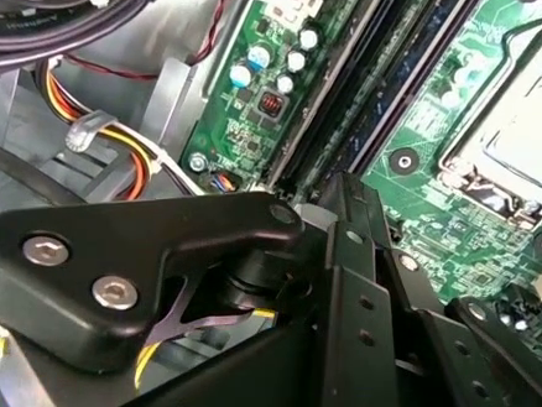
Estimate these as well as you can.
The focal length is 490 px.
Q1. Could you check which is nearer to the camera, the green motherboard located at (474, 30) or the spot at (395, 176)?
A1. the green motherboard located at (474, 30)

Q2. Which of these two is further from the camera: the spot at (400, 8), the spot at (142, 317)?
A2. the spot at (400, 8)

Q3. What's the distance from my viewpoint to the spot at (364, 104), in centimetres?
A3. 18.3cm

